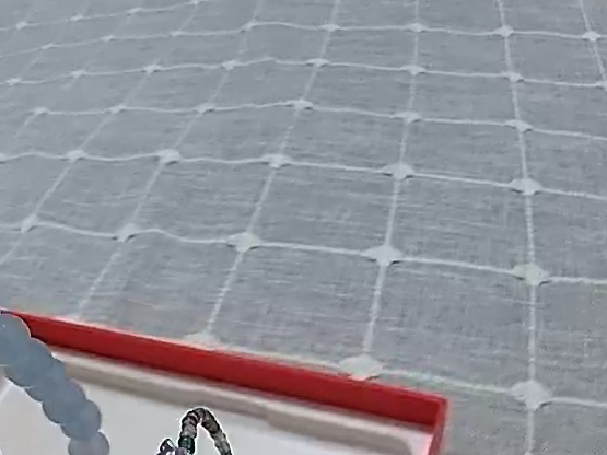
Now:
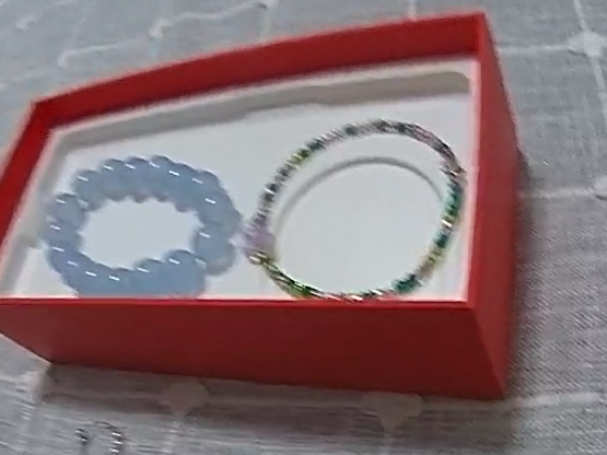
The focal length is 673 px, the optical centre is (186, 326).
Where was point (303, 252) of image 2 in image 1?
out of view
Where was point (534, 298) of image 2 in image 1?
out of view
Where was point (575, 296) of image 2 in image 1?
out of view
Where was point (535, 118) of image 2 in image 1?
out of view
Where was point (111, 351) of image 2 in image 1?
out of view
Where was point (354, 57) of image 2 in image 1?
[312, 393]
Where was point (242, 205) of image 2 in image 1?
out of view
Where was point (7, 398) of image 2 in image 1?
out of view
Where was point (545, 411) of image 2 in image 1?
out of view
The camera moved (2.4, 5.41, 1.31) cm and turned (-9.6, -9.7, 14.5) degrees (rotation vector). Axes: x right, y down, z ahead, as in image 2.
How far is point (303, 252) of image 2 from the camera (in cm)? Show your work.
Match in image 1: out of view, so can't triangulate
Depth by eye ≈ 18.6 cm
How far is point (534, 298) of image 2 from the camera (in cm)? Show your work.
Match in image 1: out of view, so can't triangulate
Depth by eye ≈ 17.6 cm
